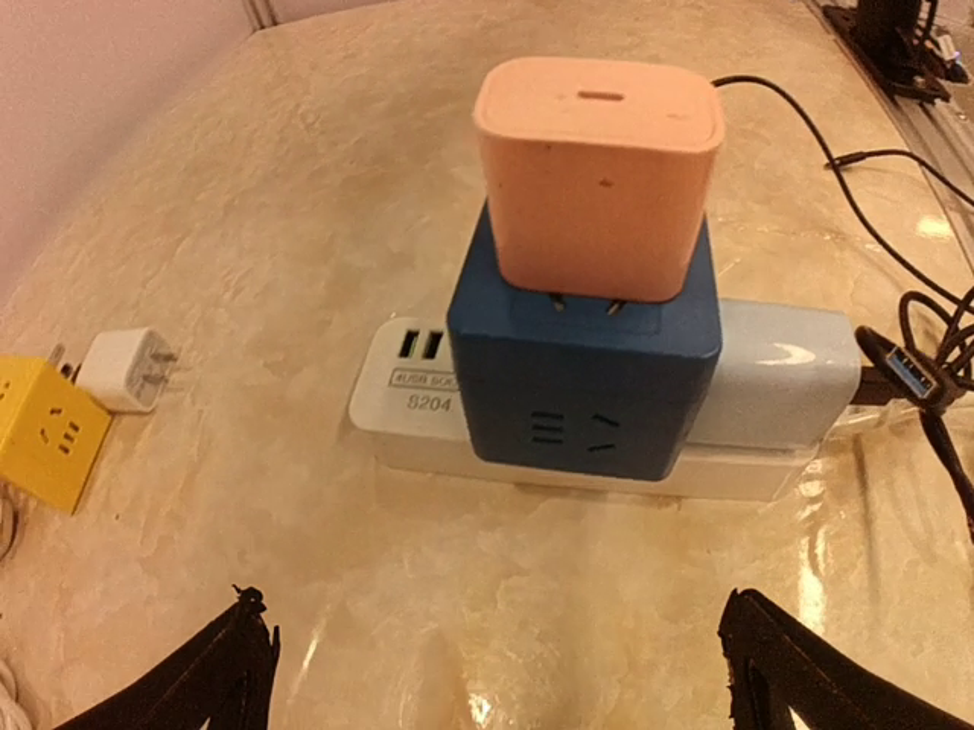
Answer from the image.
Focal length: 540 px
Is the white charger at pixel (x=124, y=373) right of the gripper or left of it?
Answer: Easy: left.
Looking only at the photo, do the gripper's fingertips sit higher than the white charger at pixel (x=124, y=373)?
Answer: No.
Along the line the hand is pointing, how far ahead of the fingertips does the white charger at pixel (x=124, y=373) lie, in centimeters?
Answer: 13.5 cm.
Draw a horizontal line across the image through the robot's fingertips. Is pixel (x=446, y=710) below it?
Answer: Yes.
